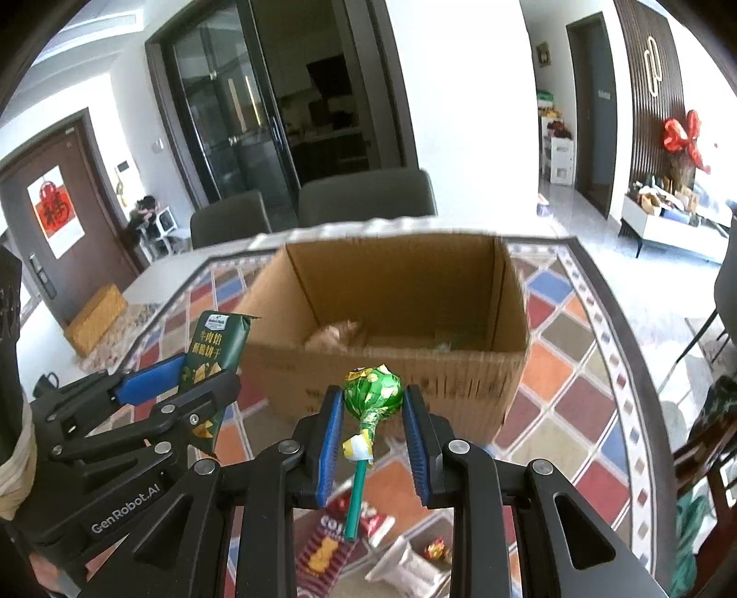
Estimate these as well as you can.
> I want to know how far the spot at (592, 194) is from the spot at (532, 412).
1: 6.6 metres 2: 4.6 metres 3: 3.3 metres
3: 3.3 metres
> Which is the far one, the spot at (599, 241) or the spot at (532, 412)?
1: the spot at (532, 412) 2: the spot at (599, 241)
2: the spot at (599, 241)
> What's the range from the camera to the spot at (592, 194)?
1: 2.2 metres 2: 1.3 metres 3: 3.6 metres
1: 2.2 metres
> So which is further, the spot at (240, 473) or the spot at (430, 406)?
1: the spot at (240, 473) 2: the spot at (430, 406)
2: the spot at (430, 406)
> How far is the spot at (223, 188) from me, looking through this camera?
1: 1.0 metres 2: 2.7 metres 3: 1.7 metres 4: 0.6 metres
3: 1.7 metres
